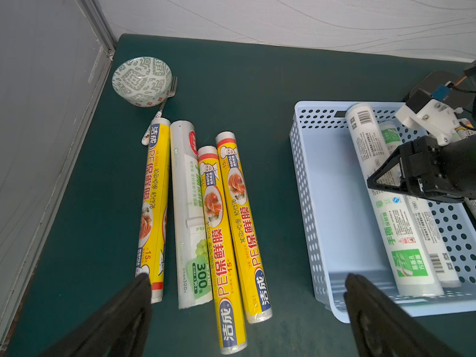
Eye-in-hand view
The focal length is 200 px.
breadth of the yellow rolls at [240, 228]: 37 millimeters
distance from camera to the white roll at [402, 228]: 310 millimeters
